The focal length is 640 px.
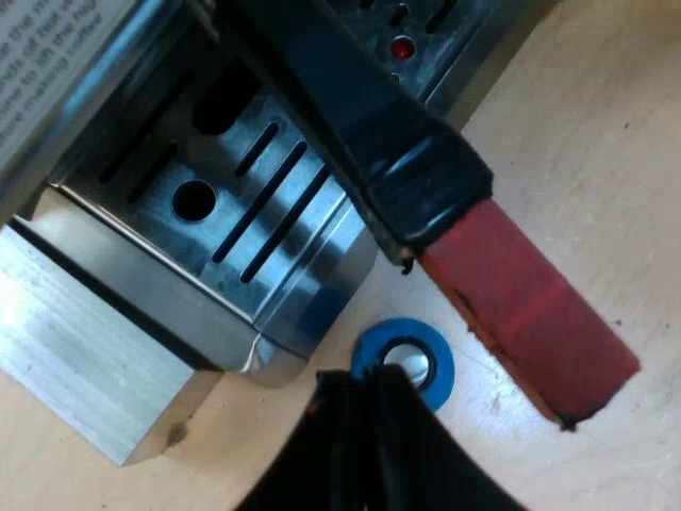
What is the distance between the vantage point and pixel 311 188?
0.283 m

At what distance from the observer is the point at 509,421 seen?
0.316 meters

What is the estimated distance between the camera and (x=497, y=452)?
31.3 centimetres

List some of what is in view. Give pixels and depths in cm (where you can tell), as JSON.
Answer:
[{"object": "espresso machine", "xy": [105, 64]}, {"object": "slotted drip tray", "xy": [245, 225], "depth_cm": 28.0}, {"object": "dark handle", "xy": [372, 138], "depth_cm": 13.7}, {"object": "worktop", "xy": [596, 138], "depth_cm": 33.7}]

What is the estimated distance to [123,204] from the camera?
0.286 metres

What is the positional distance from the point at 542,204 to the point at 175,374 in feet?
0.652

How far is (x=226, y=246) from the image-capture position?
279mm

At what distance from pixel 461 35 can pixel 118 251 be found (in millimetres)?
180

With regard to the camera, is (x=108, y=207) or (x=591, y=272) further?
(x=591, y=272)

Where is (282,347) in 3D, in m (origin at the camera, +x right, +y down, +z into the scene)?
(-0.029, 0.033, 0.279)

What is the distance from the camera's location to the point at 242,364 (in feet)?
0.901

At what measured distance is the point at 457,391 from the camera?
320 mm

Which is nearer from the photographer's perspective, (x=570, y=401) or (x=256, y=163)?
(x=570, y=401)

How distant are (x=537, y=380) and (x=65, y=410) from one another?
0.721ft

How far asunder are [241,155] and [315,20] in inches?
5.88

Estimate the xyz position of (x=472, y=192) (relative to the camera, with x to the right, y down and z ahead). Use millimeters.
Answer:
(26, -17, 134)

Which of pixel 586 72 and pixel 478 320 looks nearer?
pixel 478 320

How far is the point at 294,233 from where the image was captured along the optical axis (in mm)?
280
